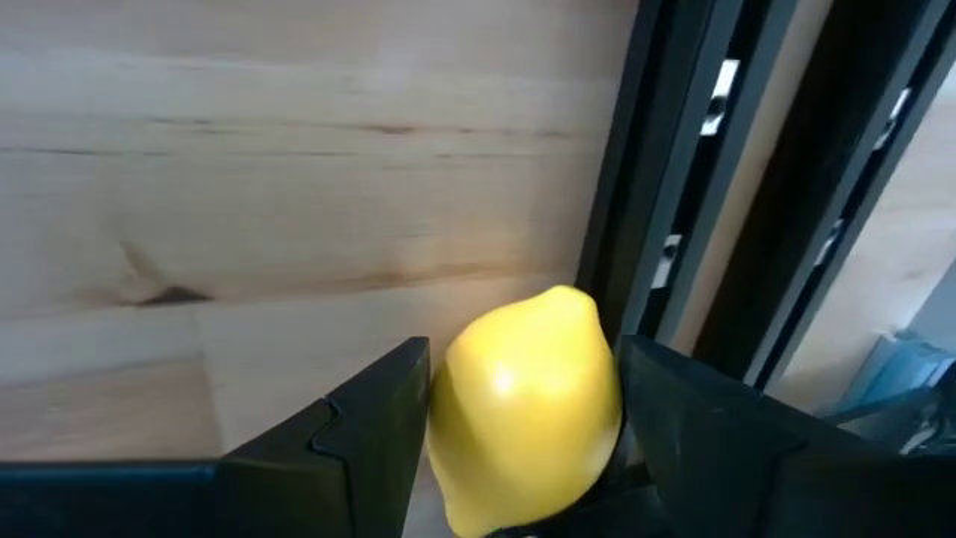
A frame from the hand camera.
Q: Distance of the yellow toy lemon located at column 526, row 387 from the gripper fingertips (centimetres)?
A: Approximately 1.1 centimetres.
